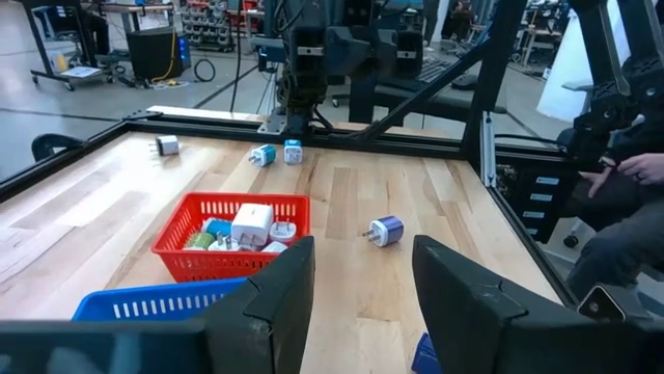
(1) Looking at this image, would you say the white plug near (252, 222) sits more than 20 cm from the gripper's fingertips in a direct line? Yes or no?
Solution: yes
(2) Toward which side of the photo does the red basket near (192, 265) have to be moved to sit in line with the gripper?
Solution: right
